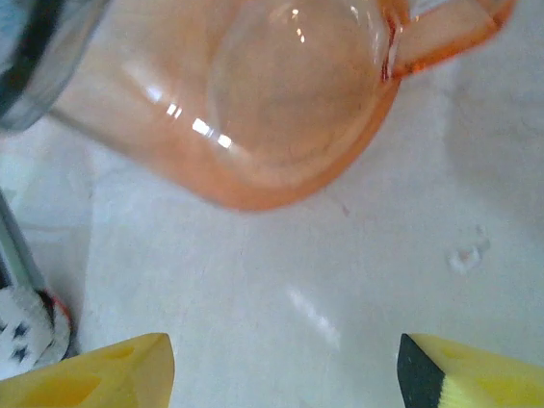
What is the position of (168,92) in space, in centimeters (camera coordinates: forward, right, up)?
(19.1, -5.1, 5.5)

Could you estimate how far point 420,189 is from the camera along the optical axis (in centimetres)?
11.2

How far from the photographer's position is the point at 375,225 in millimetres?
119

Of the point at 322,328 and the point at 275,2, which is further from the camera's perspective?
the point at 275,2

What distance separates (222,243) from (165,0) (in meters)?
0.14

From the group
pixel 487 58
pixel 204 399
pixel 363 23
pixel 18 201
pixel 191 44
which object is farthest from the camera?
pixel 18 201

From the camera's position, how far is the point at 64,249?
0.764 feet

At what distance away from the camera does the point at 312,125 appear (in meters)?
0.14

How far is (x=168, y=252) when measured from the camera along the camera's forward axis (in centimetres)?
17.6

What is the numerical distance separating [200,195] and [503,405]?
0.439 feet

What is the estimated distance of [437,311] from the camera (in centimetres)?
10.5

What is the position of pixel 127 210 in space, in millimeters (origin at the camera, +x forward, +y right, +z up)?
(200, -76, -3)

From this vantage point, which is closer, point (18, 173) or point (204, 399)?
point (204, 399)

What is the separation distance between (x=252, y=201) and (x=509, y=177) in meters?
0.09

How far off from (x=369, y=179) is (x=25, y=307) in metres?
0.19

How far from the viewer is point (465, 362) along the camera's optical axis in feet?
0.24

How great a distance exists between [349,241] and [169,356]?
0.07 m

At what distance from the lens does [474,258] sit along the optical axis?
0.10m

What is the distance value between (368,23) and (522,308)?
0.10 meters

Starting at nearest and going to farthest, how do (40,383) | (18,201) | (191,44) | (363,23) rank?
1. (40,383)
2. (363,23)
3. (191,44)
4. (18,201)

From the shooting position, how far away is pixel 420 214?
0.366ft

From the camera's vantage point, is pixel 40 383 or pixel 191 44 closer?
pixel 40 383

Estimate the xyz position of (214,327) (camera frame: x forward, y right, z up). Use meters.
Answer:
(0.154, -0.023, -0.050)
